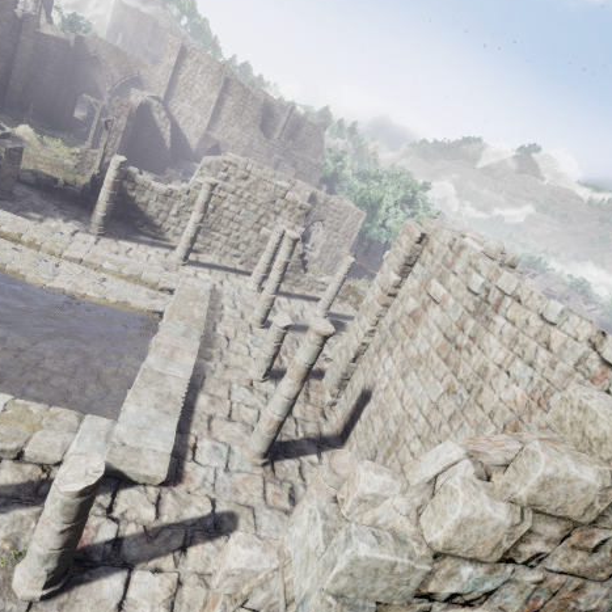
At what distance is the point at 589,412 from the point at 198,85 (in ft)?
170

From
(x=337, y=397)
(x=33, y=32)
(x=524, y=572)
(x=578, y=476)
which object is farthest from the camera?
(x=33, y=32)

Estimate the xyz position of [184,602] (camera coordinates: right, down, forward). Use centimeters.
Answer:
(-196, 483, 717)

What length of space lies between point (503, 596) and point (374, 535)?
3.44 ft

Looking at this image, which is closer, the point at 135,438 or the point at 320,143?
the point at 135,438

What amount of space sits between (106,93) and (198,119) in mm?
9223

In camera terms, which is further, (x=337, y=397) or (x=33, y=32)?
(x=33, y=32)

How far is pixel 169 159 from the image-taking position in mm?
39673

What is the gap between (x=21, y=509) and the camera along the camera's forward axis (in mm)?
7420

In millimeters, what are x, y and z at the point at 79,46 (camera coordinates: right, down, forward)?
(-22126, -25639, 42396)

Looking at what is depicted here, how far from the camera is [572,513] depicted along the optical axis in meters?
2.32

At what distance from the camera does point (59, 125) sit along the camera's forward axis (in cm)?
4523

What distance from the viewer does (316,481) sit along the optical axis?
6620 mm

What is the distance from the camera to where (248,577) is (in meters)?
2.92

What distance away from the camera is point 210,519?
8.67 metres

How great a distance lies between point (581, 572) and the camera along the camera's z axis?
260 cm

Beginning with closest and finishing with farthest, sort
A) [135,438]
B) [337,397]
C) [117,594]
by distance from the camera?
1. [117,594]
2. [135,438]
3. [337,397]

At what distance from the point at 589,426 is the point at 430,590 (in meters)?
1.43

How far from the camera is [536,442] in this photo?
2.29 m

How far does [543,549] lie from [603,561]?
0.50 meters

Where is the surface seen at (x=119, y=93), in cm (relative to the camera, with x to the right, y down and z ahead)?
(-1940, -2245, 4516)

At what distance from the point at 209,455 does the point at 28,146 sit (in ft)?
103
